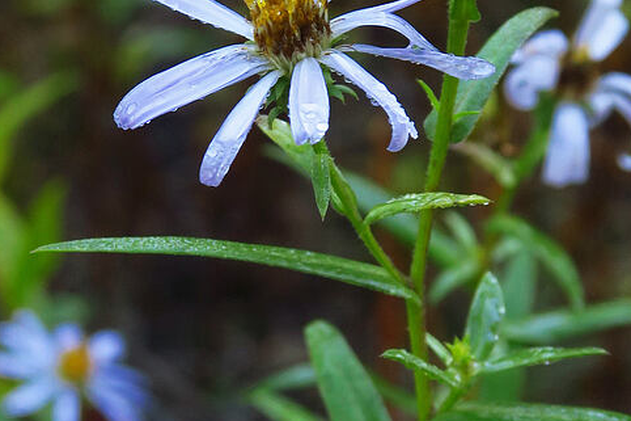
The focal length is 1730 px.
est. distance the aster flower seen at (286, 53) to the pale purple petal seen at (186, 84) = 1.2cm
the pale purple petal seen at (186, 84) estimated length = 1.7cm
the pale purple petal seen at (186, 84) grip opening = 0.4cm
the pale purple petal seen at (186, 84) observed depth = 18.3cm
